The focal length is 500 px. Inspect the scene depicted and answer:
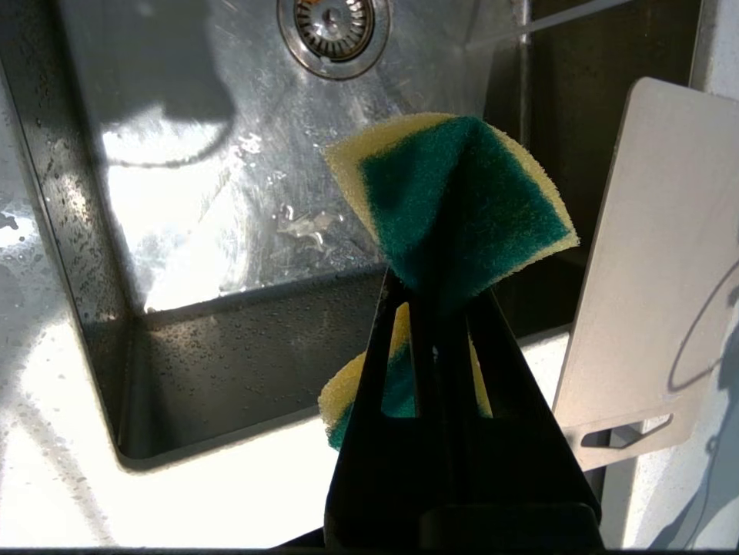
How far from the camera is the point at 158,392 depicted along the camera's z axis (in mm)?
390

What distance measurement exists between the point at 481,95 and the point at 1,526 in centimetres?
58.1

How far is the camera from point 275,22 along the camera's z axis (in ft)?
1.575

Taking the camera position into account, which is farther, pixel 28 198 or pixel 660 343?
pixel 660 343

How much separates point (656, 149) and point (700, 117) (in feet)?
0.188

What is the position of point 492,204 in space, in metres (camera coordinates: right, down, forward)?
(0.024, -0.014, 0.095)

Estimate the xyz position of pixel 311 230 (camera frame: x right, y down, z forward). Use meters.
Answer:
(-0.063, -0.051, 0.548)

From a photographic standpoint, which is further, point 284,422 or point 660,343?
point 660,343

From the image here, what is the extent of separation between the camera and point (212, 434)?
1.119 ft

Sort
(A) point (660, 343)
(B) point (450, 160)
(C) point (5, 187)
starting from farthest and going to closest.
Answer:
(A) point (660, 343)
(C) point (5, 187)
(B) point (450, 160)

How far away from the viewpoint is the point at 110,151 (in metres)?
0.438

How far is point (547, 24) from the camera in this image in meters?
0.534

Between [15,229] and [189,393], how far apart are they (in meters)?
0.182

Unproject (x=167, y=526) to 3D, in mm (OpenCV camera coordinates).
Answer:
(-132, 162, 326)

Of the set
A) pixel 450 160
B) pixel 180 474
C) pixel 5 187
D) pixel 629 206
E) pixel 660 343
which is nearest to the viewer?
pixel 450 160

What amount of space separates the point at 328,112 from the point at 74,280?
32.1 centimetres

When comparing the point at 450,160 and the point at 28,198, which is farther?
the point at 28,198

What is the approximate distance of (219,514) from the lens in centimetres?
33.9

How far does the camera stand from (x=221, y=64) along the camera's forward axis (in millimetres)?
468

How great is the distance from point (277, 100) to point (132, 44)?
0.133 meters

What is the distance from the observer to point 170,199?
1.548 feet

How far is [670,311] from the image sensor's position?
0.476m

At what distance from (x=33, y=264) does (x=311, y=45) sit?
35.0 cm
